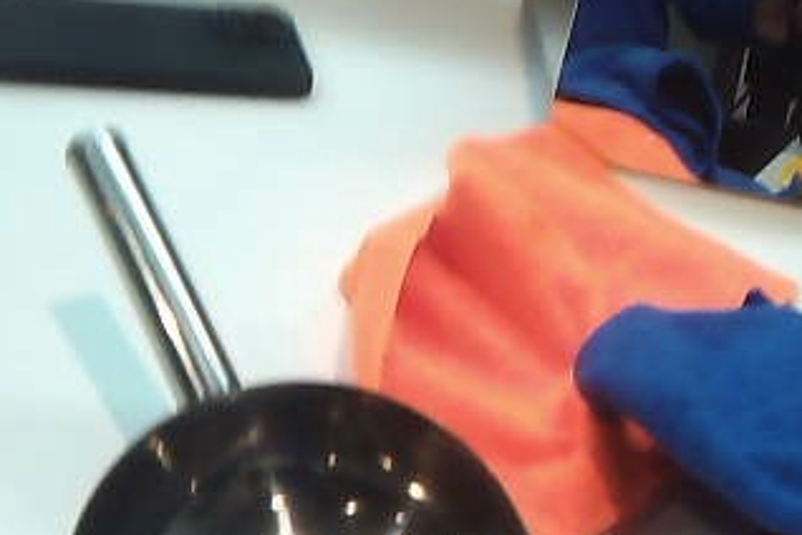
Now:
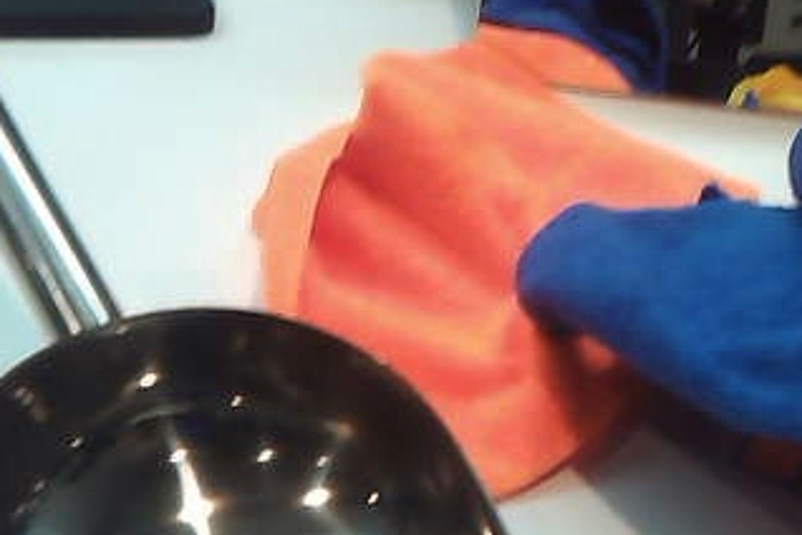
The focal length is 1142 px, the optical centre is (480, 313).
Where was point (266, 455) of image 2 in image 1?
[351, 509]
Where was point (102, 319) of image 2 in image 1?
[224, 385]
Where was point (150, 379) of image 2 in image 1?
[256, 435]
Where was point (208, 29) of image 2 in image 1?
[305, 92]
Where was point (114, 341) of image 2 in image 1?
[234, 407]
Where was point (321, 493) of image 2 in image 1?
out of view
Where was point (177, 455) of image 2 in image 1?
[276, 503]
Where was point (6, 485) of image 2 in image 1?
[142, 522]
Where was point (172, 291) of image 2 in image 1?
[267, 344]
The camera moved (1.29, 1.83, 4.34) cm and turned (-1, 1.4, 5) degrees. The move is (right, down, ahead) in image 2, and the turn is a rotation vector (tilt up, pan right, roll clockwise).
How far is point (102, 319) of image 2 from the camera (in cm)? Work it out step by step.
Same point in image 1: (224, 385)
Lens distortion: small
Without the rotation = (224, 385) rotated by (1, -1.4, -5) degrees = (201, 389)
Disparity in x = 201 - 102 = 99 px
Pixels from centre = 201 - 480 = -279 px
Depth = (focal length × move right - pixels from centre × move ahead) / disparity = (1142 × 1.29 - (-279) × 4.34) / 99 = (1473.18 - (-1210.86)) / 99 = 2684.04 / 99 = 27.1 cm
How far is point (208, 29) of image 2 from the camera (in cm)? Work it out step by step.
Same point in image 1: (305, 92)
Lens distortion: small
Without the rotation = (305, 92) rotated by (1, -1.4, -5) degrees = (256, 88)
Disparity in y = 88 - 29 = 59 px
Pixels from centre = 88 - 313 = -225 px
Depth = (focal length × move down - pixels from centre × move ahead) / disparity = (1142 × 1.83 - (-225) × 4.34) / 59 = (2089.86 - (-976.5)) / 59 = 3066.36 / 59 = 52.0 cm
